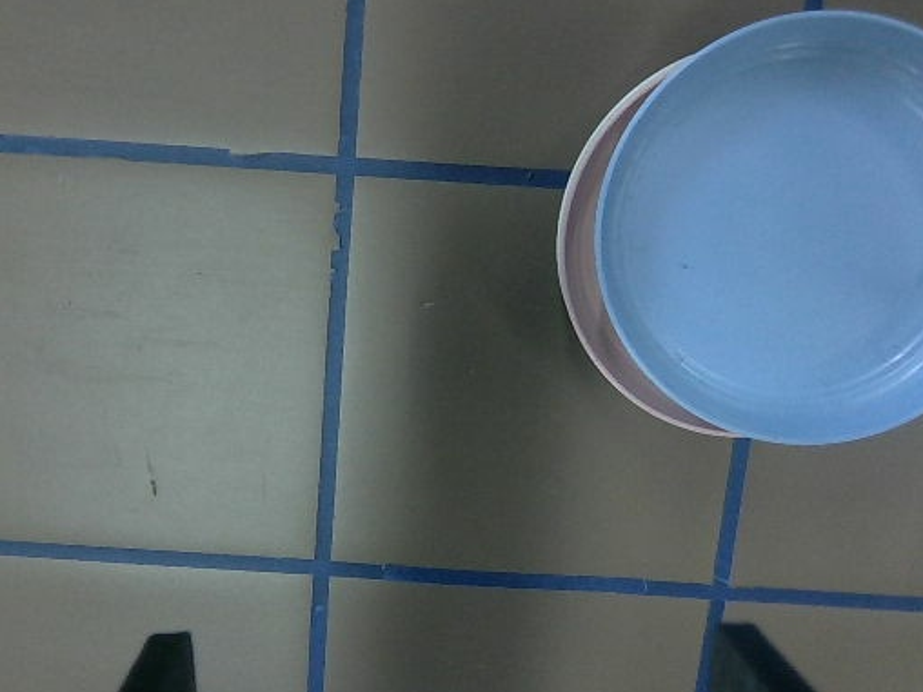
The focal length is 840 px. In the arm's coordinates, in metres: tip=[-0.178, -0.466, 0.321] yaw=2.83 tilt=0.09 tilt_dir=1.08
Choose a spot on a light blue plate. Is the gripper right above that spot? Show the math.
Light blue plate: at (778, 233)
Spot straight below the gripper: (411, 335)
Error right in the picture ≈ 0.180 m
Error up in the picture ≈ 0.060 m
Picture right, in the arm's axes = (cos(yaw), sin(yaw)) = (cos(2.83), sin(2.83)) = (-0.952, 0.307)
Picture up, in the arm's axes = (-sin(yaw), cos(yaw)) = (-0.307, -0.952)
Move = error right × picture right + error up × picture up = 0.180 × (-0.952, 0.307) + 0.060 × (-0.307, -0.952) = (-0.190, -0.002) m
Target = tip + move = (-0.178, -0.466) + (-0.190, -0.002) = (-0.368, -0.468) m
Length of the move = √((-0.190)² + (-0.002)²) = 0.190 m
Lined up (within 0.02 m)? 0.190 ≥ 0.02, so no
